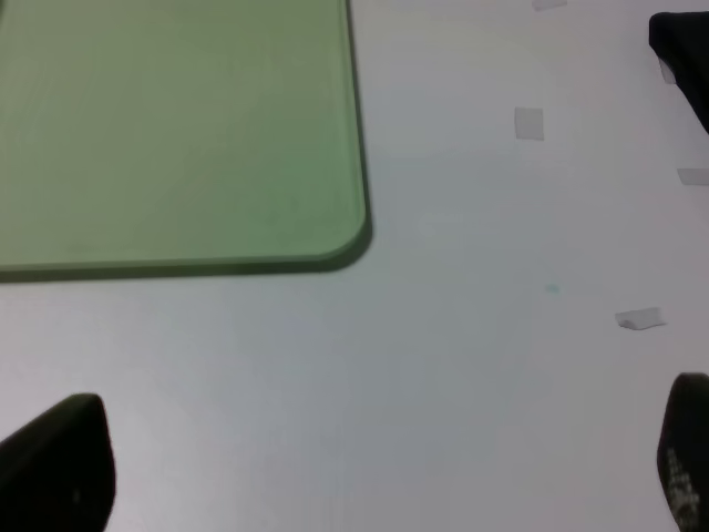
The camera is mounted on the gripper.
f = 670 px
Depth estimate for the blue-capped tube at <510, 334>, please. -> not in this picture
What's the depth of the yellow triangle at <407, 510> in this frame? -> can't see any yellow triangle
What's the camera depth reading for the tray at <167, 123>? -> 46.4 centimetres
